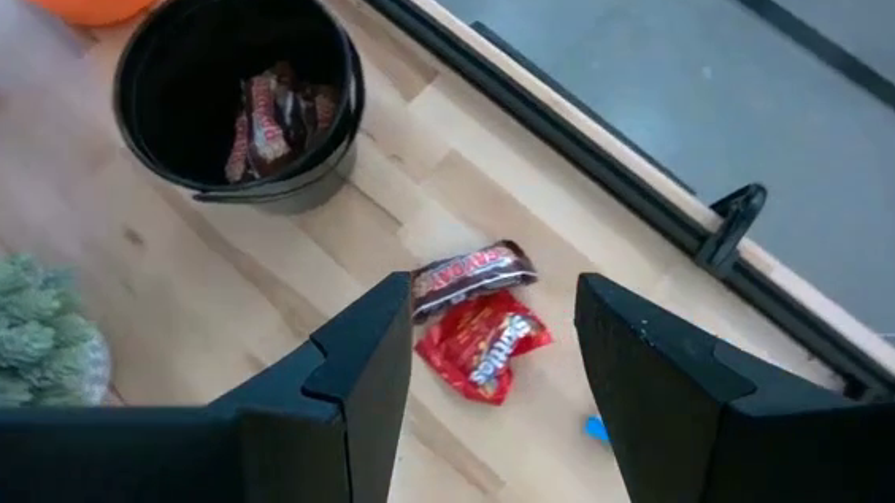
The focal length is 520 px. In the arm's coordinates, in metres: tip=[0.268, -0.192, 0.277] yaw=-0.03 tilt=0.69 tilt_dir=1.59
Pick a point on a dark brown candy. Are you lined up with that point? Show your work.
Dark brown candy: at (459, 278)
Spot straight below the gripper: (489, 362)
Gap right in the image ≈ -0.020 m
Gap up in the image ≈ 0.057 m
Image right, in the arm's axes = (cos(yaw), sin(yaw)) = (cos(-0.03), sin(-0.03)) = (1.000, -0.030)
Image up, in the arm's axes = (-sin(yaw), cos(yaw)) = (0.030, 1.000)
Move = gap right * image right + gap up * image up = -0.020 * (1.000, -0.030) + 0.057 * (0.030, 1.000) = (-0.018, 0.058) m
Goal = tip + move = (0.268, -0.192) + (-0.018, 0.058) = (0.250, -0.134) m
Length of the move = sqrt((-0.018)^2 + 0.058^2) = 0.061 m
Lined up (within 0.02 m)? 0.061 >= 0.02, so no
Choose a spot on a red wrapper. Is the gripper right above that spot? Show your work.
Red wrapper: at (487, 330)
Spot straight below the gripper: (489, 362)
Gap right in the image ≈ -0.001 m
Gap up in the image ≈ 0.022 m
Image right, in the arm's axes = (cos(yaw), sin(yaw)) = (cos(-0.03), sin(-0.03)) = (1.000, -0.030)
Image up, in the arm's axes = (-sin(yaw), cos(yaw)) = (0.030, 1.000)
Move = gap right * image right + gap up * image up = -0.001 * (1.000, -0.030) + 0.022 * (0.030, 1.000) = (0.000, 0.022) m
Goal = tip + move = (0.268, -0.192) + (0.000, 0.022) = (0.268, -0.170) m
Length of the move = sqrt(0.000^2 + 0.022^2) = 0.022 m
Lined up (within 0.02 m)? 0.022 >= 0.02, so no
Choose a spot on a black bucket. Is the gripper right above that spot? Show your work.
Black bucket: at (241, 24)
Spot straight below the gripper: (489, 362)
Gap right in the image ≈ -0.170 m
Gap up in the image ≈ 0.224 m
Image right, in the arm's axes = (cos(yaw), sin(yaw)) = (cos(-0.03), sin(-0.03)) = (1.000, -0.030)
Image up, in the arm's axes = (-sin(yaw), cos(yaw)) = (0.030, 1.000)
Move = gap right * image right + gap up * image up = -0.170 * (1.000, -0.030) + 0.224 * (0.030, 1.000) = (-0.163, 0.229) m
Goal = tip + move = (0.268, -0.192) + (-0.163, 0.229) = (0.105, 0.037) m
Length of the move = sqrt((-0.163)^2 + 0.229^2) = 0.281 m
Lined up (within 0.02 m)? 0.281 >= 0.02, so no
